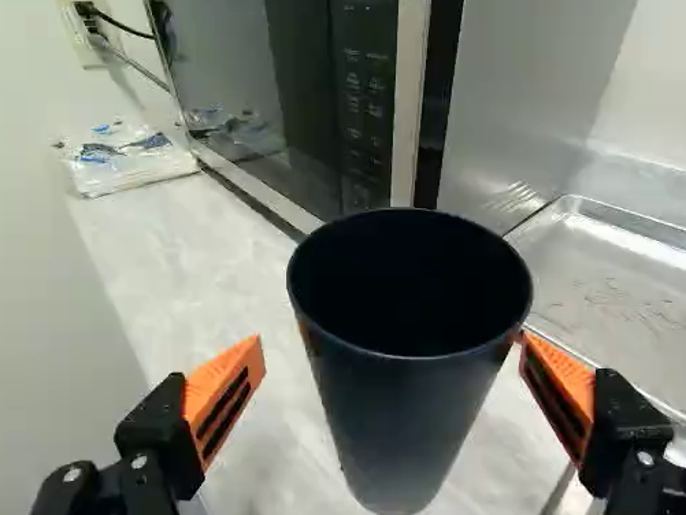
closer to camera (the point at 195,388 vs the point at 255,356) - The point at 195,388
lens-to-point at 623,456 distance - 3.6 inches
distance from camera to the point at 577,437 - 4.4 inches
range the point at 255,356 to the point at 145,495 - 3.4 inches
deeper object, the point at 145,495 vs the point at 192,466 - The point at 192,466
